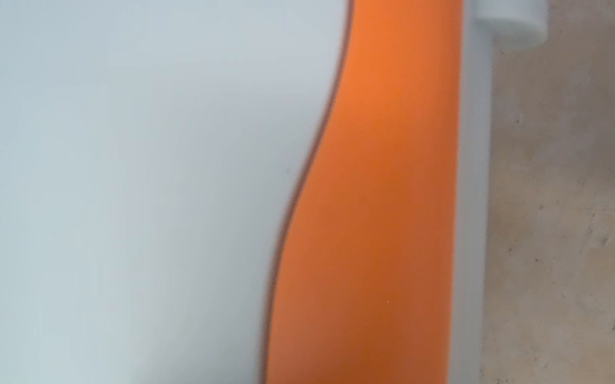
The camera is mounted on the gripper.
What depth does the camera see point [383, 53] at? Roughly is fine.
7 centimeters.
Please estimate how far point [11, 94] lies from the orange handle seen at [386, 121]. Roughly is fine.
9 centimeters.
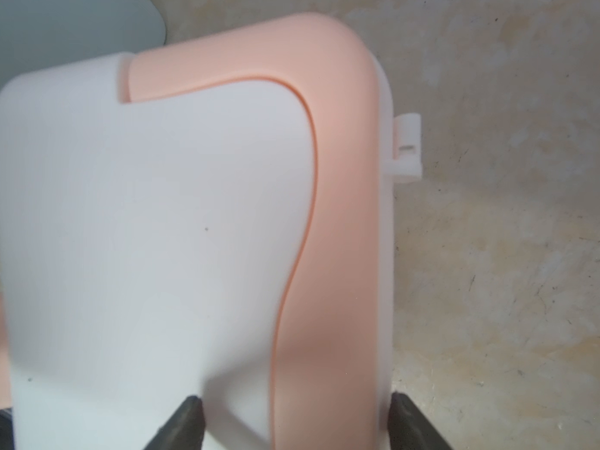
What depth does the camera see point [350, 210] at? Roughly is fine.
7 centimeters.
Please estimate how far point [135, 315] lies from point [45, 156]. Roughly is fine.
6 centimeters.
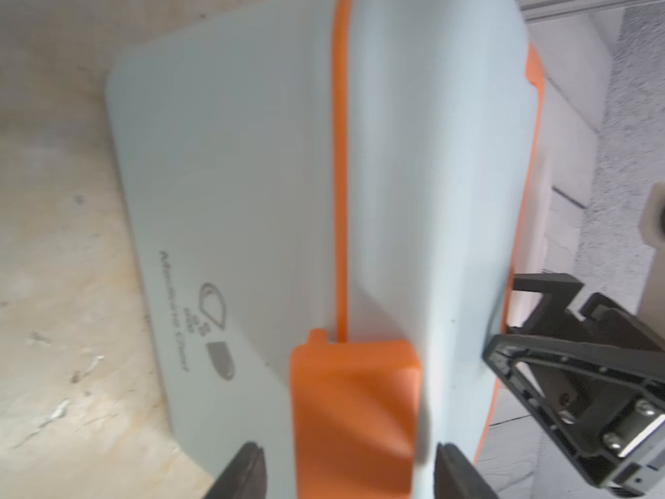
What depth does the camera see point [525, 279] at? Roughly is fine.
21 centimeters.
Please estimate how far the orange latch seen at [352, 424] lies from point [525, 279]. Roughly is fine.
17 centimeters.
